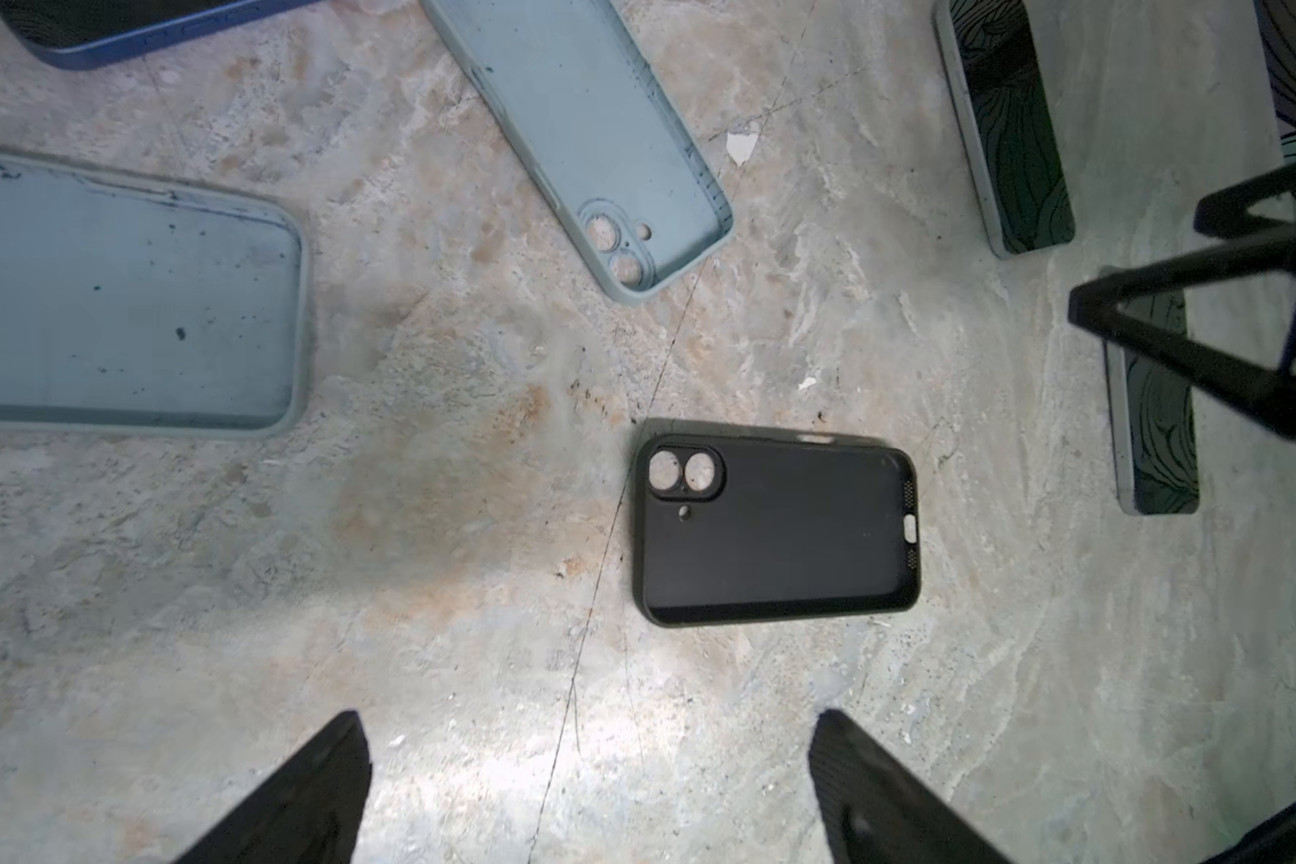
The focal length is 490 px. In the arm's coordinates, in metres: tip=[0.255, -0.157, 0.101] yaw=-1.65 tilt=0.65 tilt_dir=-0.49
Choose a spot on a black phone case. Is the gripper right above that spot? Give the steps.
Black phone case: at (777, 528)
Where the gripper would land: (506, 629)
Offset right in the image ≈ 0.124 m
Offset up in the image ≈ 0.034 m
Image right, in the arm's axes = (cos(yaw), sin(yaw)) = (cos(-1.65), sin(-1.65)) = (-0.079, -0.997)
Image up, in the arm's axes = (-sin(yaw), cos(yaw)) = (0.997, -0.079)
Move = offset right × image right + offset up × image up = 0.124 × (-0.079, -0.997) + 0.034 × (0.997, -0.079) = (0.024, -0.126) m
Target = tip + move = (0.255, -0.157) + (0.024, -0.126) = (0.279, -0.283) m
Length of the move = √(0.024² + (-0.126)²) = 0.128 m
Lined up (within 0.02 m)? 0.128 ≥ 0.02, so no
